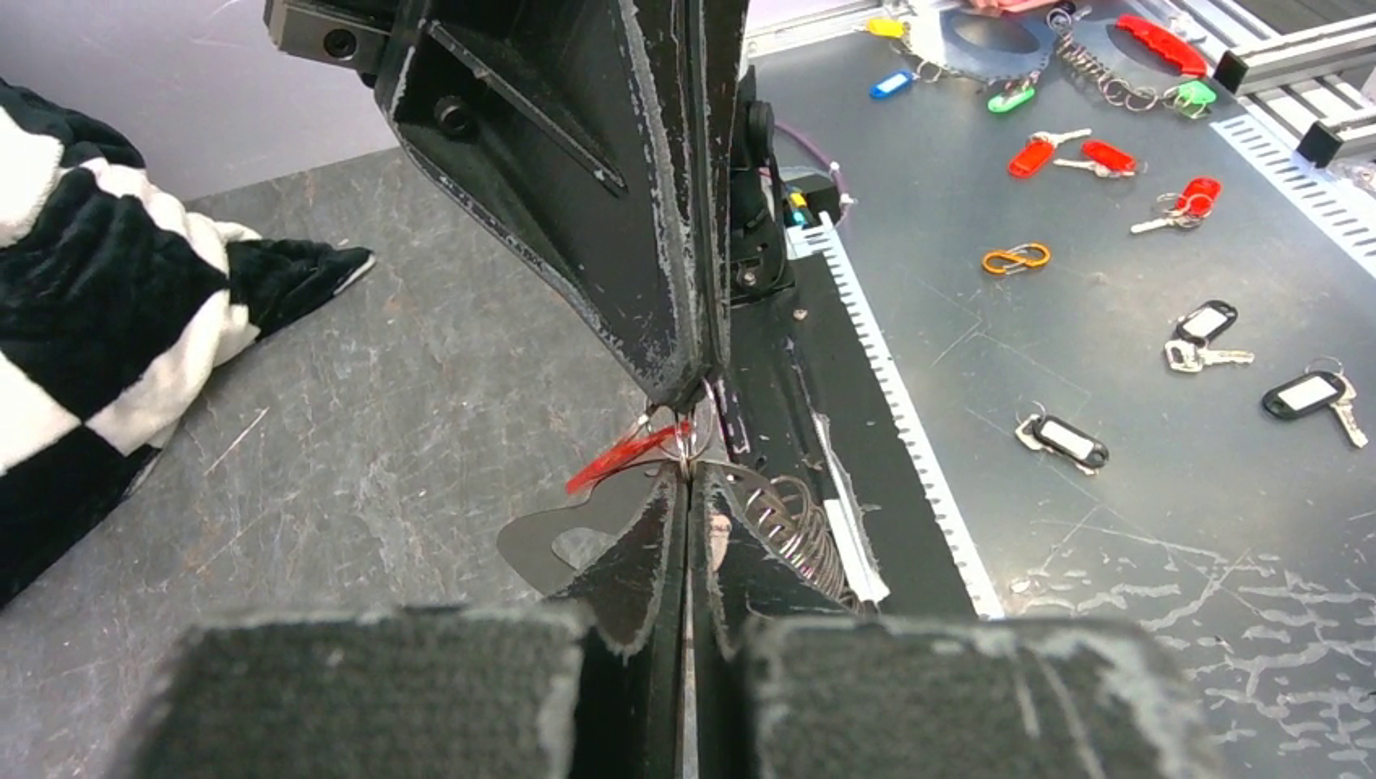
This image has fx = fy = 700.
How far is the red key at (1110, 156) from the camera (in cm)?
59.1
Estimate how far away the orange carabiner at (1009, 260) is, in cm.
55.2
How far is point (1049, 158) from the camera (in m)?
0.605
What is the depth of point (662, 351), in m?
0.122
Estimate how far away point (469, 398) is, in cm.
55.7
